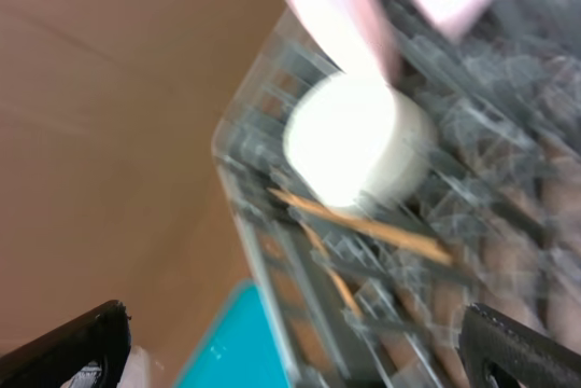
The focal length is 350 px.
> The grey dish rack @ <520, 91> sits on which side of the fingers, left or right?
Right.
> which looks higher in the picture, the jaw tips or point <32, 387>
The jaw tips.
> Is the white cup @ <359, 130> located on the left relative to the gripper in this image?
No.
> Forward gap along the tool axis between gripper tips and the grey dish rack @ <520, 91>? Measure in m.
0.194m.
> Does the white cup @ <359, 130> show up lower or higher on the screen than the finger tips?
Higher.
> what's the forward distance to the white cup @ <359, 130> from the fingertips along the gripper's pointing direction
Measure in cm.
18.3cm.
